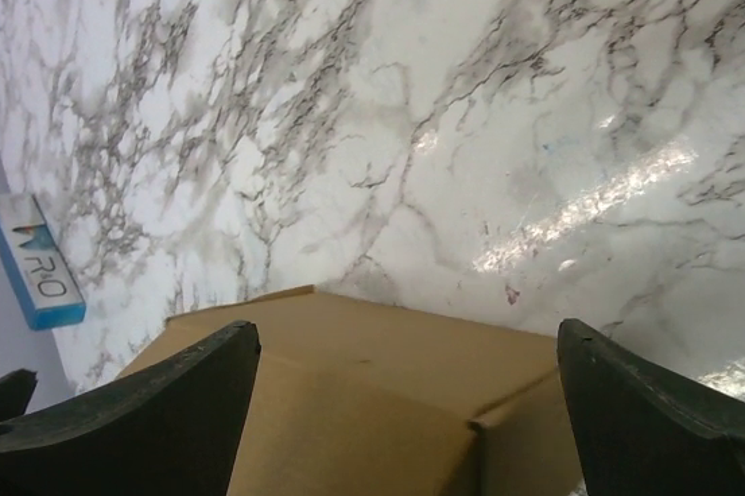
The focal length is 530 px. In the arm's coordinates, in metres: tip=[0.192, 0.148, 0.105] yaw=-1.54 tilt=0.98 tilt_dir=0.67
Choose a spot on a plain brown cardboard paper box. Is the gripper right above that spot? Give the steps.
Plain brown cardboard paper box: pixel (407, 454)
Spot straight below the gripper: (562, 287)
Error right in the image ~ 0.003 m
Error up in the image ~ -0.033 m
Image right, in the arm's axes = (cos(yaw), sin(yaw)) = (cos(-1.54), sin(-1.54)) = (0.031, -1.000)
Image up, in the arm's axes = (-sin(yaw), cos(yaw)) = (1.000, 0.031)
Move = error right * image right + error up * image up = 0.003 * (0.031, -1.000) + (-0.033) * (1.000, 0.031) = (-0.033, -0.004) m
Target = tip + move = (0.192, 0.148) + (-0.033, -0.004) = (0.159, 0.144) m
Length of the move = sqrt((-0.033)**2 + (-0.004)**2) = 0.033 m
Lined up (within 0.02 m)? 0.033 >= 0.02, so no
